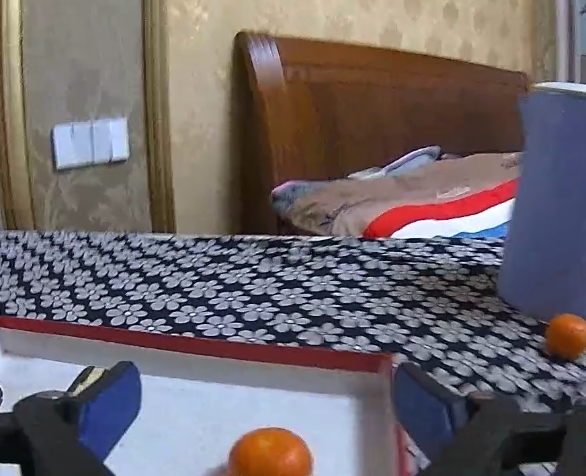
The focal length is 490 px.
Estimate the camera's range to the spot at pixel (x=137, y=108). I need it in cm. Close to 110.1 centimetres.
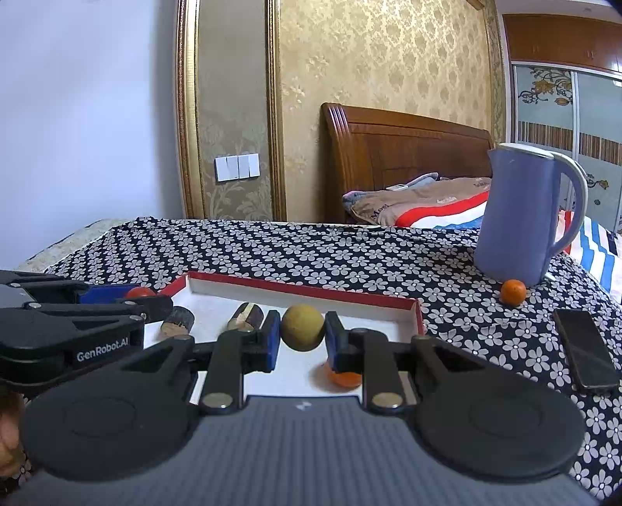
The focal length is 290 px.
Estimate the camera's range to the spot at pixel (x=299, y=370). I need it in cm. Close to 27.7 centimetres.
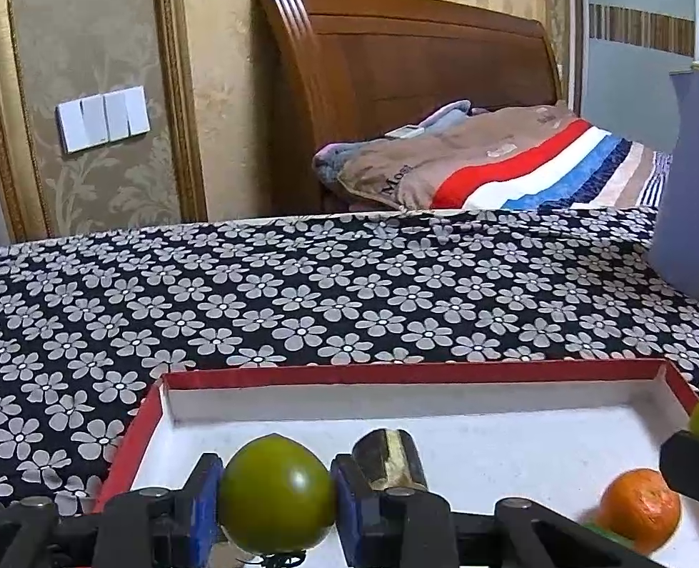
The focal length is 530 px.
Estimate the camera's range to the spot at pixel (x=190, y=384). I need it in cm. Close to 28.1 centimetres.
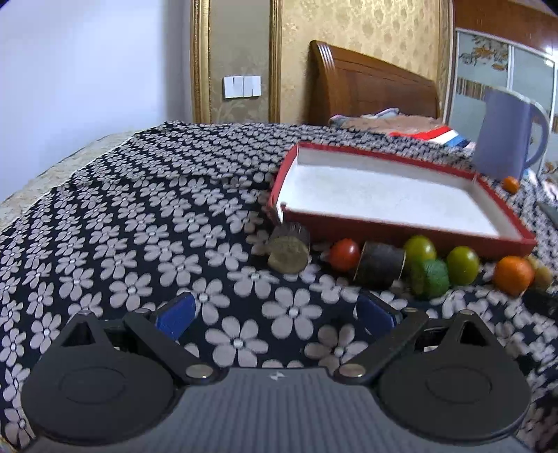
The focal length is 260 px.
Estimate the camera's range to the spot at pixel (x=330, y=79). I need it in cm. Close to 113.2 centimetres.
